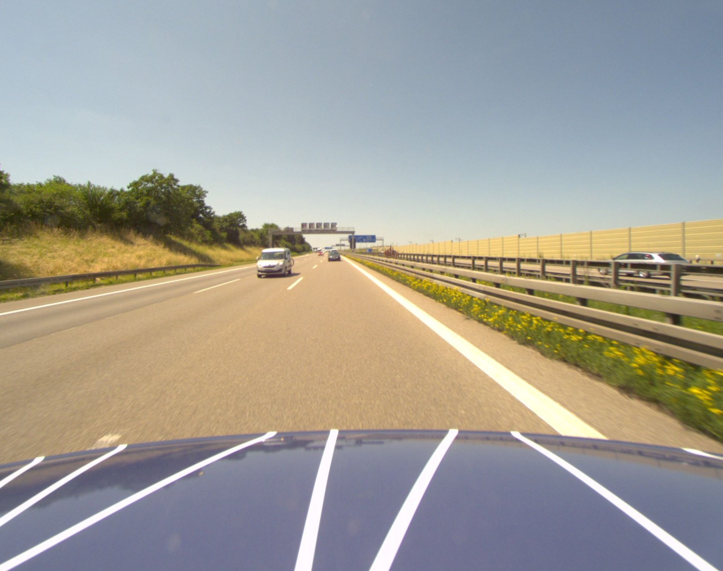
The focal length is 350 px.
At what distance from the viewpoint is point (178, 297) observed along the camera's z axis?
13283mm

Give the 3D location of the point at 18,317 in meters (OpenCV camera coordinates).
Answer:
(-10.06, 0.95, 9.64)

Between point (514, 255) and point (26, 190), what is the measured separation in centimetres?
6052

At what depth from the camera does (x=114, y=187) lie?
3798 centimetres

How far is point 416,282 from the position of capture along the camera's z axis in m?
13.7

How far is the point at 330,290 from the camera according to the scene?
1445 centimetres

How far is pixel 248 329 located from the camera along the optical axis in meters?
7.62

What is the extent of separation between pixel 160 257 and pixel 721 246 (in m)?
47.2

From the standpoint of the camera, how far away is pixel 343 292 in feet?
44.6

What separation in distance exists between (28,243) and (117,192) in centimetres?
1853

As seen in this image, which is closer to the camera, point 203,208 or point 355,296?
point 355,296

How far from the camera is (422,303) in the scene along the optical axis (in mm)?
10708

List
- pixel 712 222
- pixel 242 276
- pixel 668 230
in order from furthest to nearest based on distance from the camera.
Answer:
pixel 668 230 > pixel 712 222 > pixel 242 276

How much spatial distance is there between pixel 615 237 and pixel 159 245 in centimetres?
4922

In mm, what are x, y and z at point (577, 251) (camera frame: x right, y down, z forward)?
(24516, -4107, 42489)

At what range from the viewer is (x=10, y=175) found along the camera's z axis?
2856 centimetres

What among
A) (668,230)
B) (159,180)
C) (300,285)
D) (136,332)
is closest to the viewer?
(136,332)

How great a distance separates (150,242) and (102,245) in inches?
383

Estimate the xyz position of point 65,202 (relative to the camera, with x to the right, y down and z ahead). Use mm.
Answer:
(-25627, -7073, 27840)

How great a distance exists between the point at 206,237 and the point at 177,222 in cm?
1212

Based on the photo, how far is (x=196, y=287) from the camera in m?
17.2

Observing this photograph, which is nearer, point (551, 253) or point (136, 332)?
point (136, 332)

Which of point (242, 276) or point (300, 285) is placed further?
point (242, 276)
